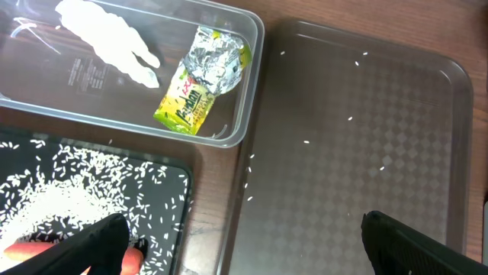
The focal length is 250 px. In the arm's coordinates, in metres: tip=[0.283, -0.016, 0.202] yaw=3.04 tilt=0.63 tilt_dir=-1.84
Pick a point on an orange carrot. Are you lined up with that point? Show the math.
Orange carrot: pixel (20, 251)
Spot straight below the gripper: (224, 193)
Error right in the image ~ -0.211 m
Error up in the image ~ -0.060 m
Image right, in the arm's axes = (cos(yaw), sin(yaw)) = (cos(3.04), sin(3.04)) = (-0.995, 0.101)
Image up, in the arm's axes = (-sin(yaw), cos(yaw)) = (-0.101, -0.995)
Move = error right * image right + error up * image up = -0.211 * (-0.995, 0.101) + (-0.060) * (-0.101, -0.995) = (0.216, 0.038) m
New position = tip + move = (0.283, -0.016) + (0.216, 0.038) = (0.499, 0.022) m
Length of the move = sqrt(0.216**2 + 0.038**2) = 0.219 m
Lined up (within 0.02 m)? 0.219 >= 0.02, so no
